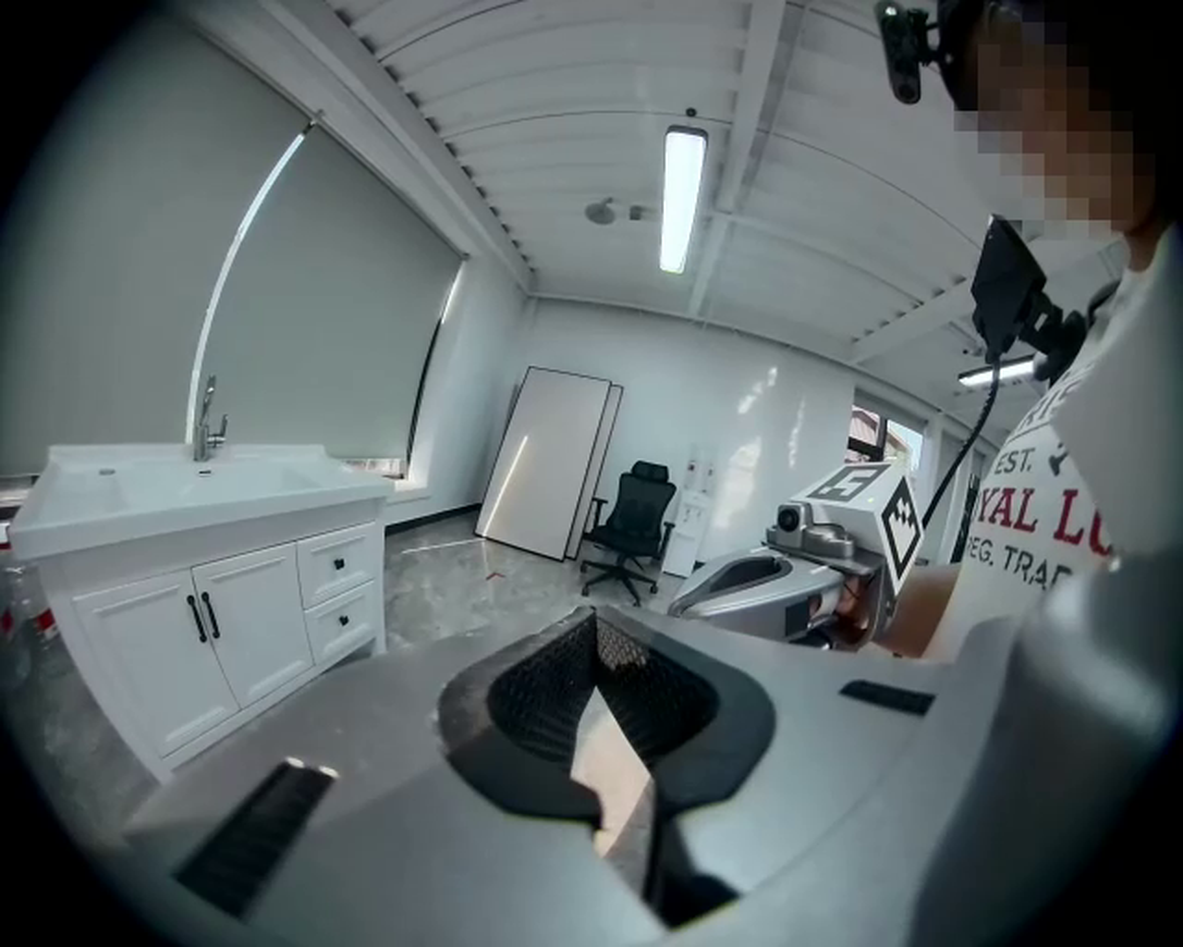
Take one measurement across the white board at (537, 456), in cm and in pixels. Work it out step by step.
Physical size ≈ 92.7 cm
Opposite edges: (501, 446), (586, 471)
Size in pixels = √((586 − 501)² + (471 − 446)²) = 89 px
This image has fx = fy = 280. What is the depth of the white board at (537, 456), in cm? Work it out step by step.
Distance = focal length × physical size / size in pixels = 280 × 92.7 / 89 = 291.6 cm
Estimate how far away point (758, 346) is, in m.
2.87
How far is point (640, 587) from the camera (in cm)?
231.4
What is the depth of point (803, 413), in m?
2.80
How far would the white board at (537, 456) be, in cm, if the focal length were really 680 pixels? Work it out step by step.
Distance = focal length × physical size / size in pixels = 680 × 92.7 / 89 = 708.3 cm
